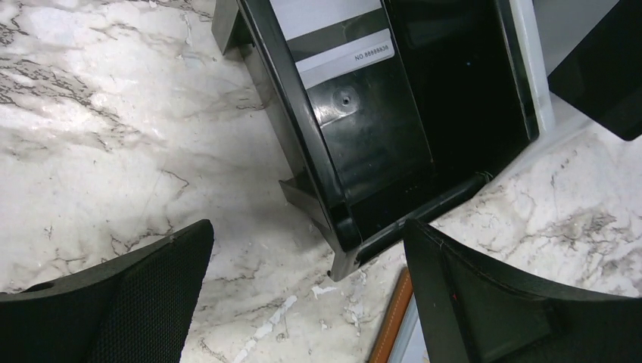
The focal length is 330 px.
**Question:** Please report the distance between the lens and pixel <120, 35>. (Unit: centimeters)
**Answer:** 16.3

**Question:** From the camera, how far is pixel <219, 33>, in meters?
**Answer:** 0.172

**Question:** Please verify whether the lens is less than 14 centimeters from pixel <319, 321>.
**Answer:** no

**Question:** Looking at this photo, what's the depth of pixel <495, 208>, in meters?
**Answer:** 0.270

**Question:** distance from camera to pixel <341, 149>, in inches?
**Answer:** 8.3

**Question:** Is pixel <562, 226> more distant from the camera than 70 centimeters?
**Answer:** no

